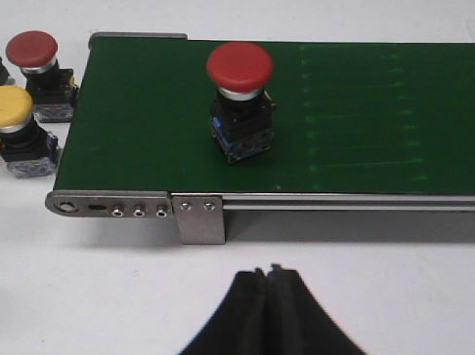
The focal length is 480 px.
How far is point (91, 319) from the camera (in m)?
0.337
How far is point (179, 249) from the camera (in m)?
0.369
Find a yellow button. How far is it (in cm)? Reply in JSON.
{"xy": [3, 106], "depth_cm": 34.1}
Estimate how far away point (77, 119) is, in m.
0.344
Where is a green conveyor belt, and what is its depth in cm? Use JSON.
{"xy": [424, 118], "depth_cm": 35.6}
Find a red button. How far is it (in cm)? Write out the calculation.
Location: (239, 66)
Opposite edges: (206, 67), (272, 67)
Size in pixels = 272 - 206 = 66 px
Actual size ≈ 3.9 cm
Distance from the camera = focal length × actual size / size in pixels = 480 × 3.9 / 66 = 28.4 cm
